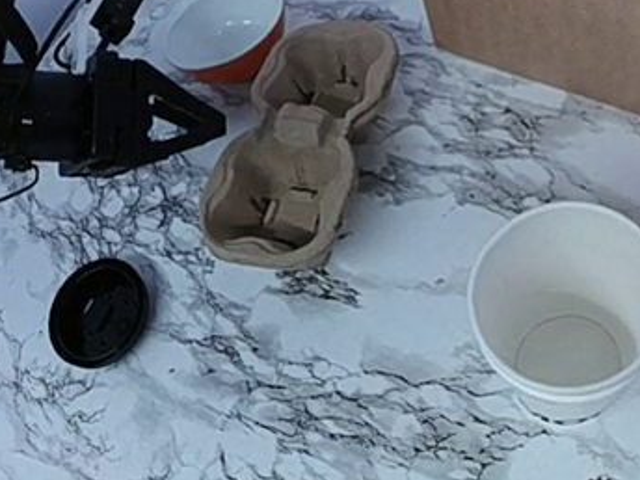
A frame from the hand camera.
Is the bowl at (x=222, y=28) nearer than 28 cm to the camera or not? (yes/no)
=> no
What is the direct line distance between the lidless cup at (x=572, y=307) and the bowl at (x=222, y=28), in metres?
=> about 0.414 m
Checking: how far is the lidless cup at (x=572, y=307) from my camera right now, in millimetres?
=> about 346 mm
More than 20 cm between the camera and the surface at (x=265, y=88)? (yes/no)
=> yes
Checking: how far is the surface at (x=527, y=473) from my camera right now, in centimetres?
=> about 33.9 cm
